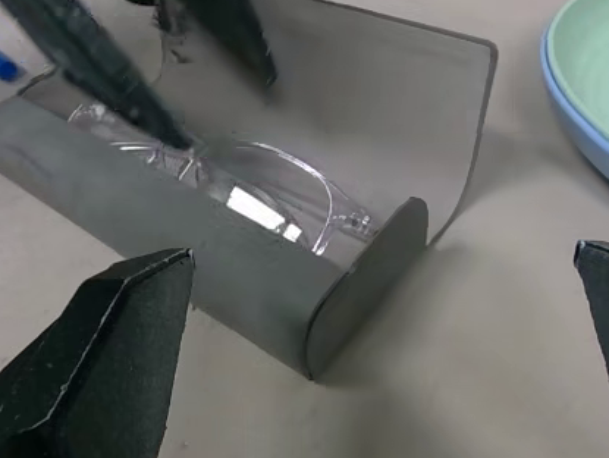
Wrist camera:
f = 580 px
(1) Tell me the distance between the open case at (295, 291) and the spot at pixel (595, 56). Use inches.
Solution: About 6 inches.
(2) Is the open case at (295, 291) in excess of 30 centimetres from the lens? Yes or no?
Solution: no
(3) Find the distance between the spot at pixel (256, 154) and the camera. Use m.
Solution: That's 0.20 metres.
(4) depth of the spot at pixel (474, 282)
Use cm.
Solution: 16 centimetres from the camera.
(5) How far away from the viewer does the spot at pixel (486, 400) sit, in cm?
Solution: That's 14 centimetres.
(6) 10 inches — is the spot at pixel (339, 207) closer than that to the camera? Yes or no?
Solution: yes
